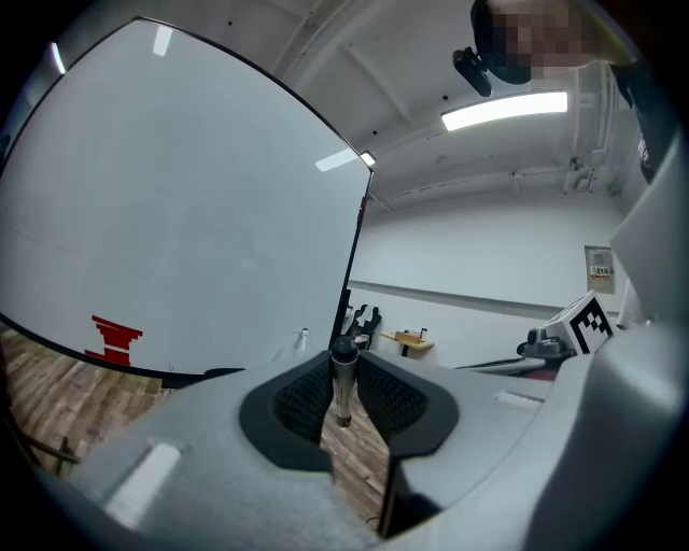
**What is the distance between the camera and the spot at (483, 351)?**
Roughly 1.60 metres

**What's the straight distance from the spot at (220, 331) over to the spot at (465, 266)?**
Roughly 2.70 metres

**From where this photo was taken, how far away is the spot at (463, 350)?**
Roughly 1.79 metres

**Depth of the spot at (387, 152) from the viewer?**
Roughly 2.05 metres

